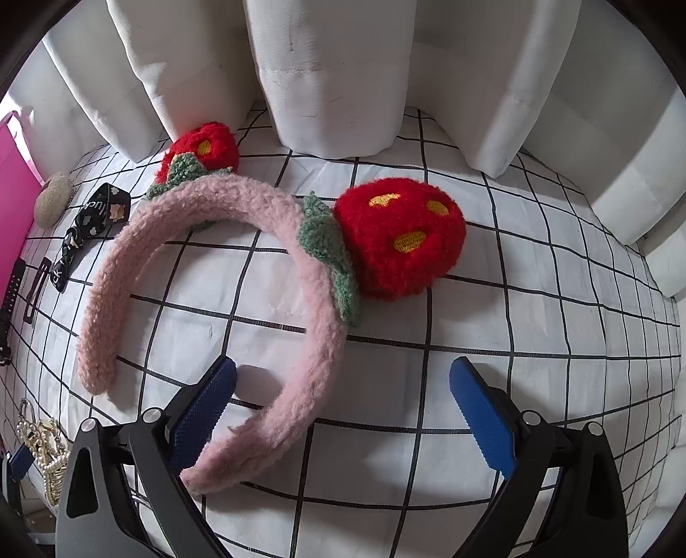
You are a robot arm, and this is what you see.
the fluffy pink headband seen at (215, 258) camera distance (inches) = 5.2
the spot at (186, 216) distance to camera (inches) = 4.9
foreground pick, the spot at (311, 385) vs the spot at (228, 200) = spot at (311, 385)
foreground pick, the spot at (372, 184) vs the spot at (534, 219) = spot at (372, 184)
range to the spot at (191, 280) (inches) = 5.0
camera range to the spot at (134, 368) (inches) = 4.2
